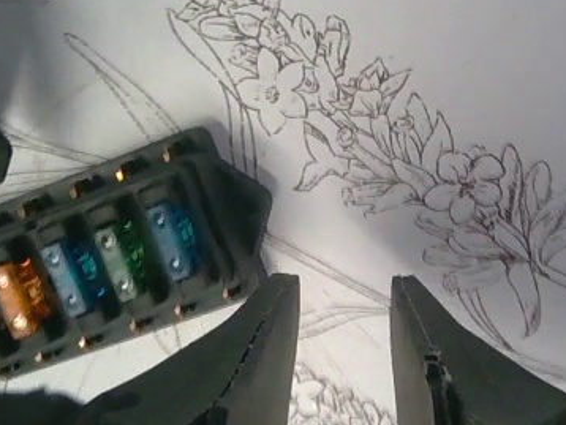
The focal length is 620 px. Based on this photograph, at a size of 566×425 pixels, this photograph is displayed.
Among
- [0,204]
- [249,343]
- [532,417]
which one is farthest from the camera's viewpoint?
[0,204]

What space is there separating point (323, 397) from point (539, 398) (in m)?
0.13

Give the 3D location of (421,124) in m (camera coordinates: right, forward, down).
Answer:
(0.040, 0.174, -0.025)

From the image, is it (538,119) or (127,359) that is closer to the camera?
(538,119)

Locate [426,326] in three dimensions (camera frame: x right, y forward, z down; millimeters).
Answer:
(24, 104, 19)

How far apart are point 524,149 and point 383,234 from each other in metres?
0.05

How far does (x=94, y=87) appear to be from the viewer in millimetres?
192

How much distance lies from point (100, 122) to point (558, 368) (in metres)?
0.16

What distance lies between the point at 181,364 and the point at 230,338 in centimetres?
1.2

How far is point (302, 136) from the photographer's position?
182 millimetres

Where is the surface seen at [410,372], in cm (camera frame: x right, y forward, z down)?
(2.2, 10.4, 2.7)

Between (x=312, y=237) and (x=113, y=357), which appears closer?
(x=312, y=237)

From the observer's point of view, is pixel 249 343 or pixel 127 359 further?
pixel 127 359

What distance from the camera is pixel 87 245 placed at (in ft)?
0.58

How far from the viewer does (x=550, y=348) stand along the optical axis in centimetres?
17.8

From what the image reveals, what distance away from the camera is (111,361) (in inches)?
8.19

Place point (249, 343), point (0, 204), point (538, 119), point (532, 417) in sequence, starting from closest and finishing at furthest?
point (532, 417)
point (249, 343)
point (538, 119)
point (0, 204)

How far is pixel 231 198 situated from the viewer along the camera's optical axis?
0.589 feet

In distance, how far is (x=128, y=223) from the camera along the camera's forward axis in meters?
0.17

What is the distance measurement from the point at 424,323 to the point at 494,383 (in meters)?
0.03

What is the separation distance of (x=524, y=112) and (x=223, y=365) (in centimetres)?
12.0

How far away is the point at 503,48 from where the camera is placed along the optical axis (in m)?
0.17

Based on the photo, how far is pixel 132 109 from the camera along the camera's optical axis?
0.627ft
